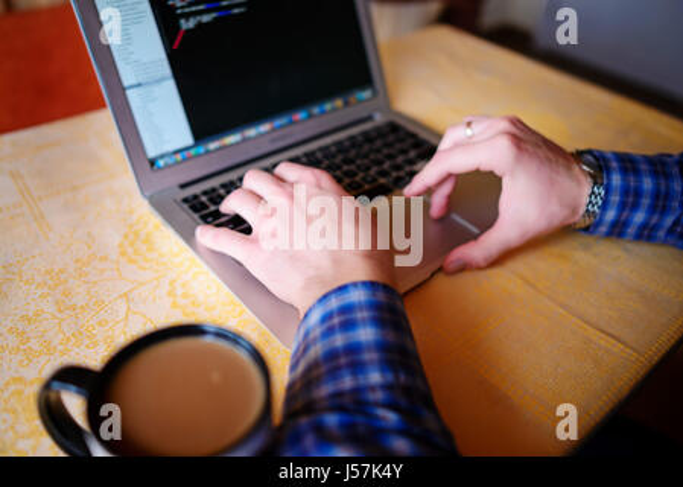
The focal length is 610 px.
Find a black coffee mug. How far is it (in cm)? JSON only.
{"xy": [105, 376], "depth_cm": 32.4}
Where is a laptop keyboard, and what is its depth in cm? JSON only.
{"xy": [343, 162], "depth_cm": 60.2}
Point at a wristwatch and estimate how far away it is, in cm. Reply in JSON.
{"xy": [594, 190], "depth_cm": 53.6}
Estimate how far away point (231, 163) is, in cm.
58.6
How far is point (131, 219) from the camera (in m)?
0.553
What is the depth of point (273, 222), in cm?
47.5
